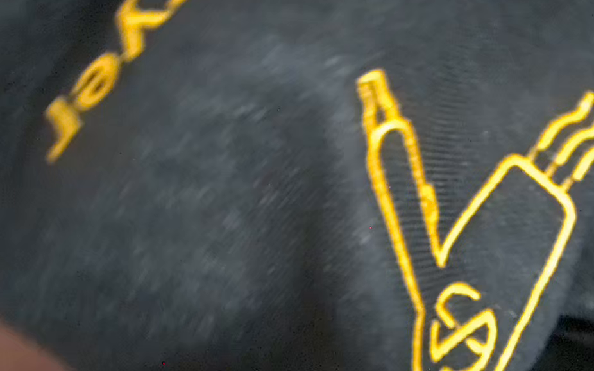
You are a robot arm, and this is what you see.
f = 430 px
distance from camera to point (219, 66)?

I'd estimate 9.4 cm.

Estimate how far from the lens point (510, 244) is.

Somewhere near 9.5 cm.

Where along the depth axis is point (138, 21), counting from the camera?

The depth is 10.1 cm.

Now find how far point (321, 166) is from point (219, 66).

About 2.9 cm, straight-line.

